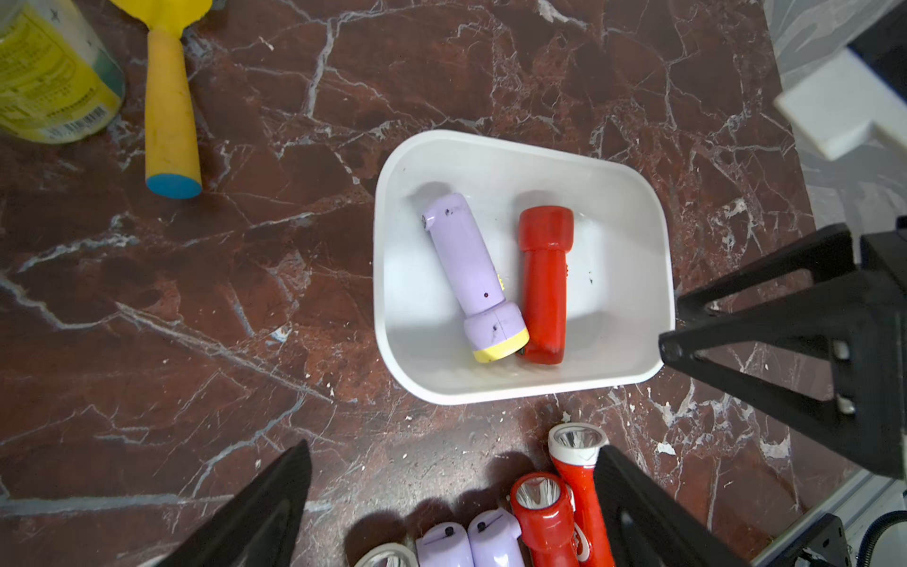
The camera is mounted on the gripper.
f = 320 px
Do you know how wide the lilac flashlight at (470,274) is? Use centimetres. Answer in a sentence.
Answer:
A grasp on the lilac flashlight at (470,274) requires a jaw opening of about 3.6 cm.
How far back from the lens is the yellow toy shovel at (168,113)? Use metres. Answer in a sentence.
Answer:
In this image, the depth of the yellow toy shovel at (168,113) is roughly 0.189 m.
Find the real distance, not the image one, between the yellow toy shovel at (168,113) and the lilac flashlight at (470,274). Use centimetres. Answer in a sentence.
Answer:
The direct distance between the yellow toy shovel at (168,113) and the lilac flashlight at (470,274) works out to 20.8 cm.
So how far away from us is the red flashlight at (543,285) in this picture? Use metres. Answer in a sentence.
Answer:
The camera sees the red flashlight at (543,285) at a depth of 0.261 m.
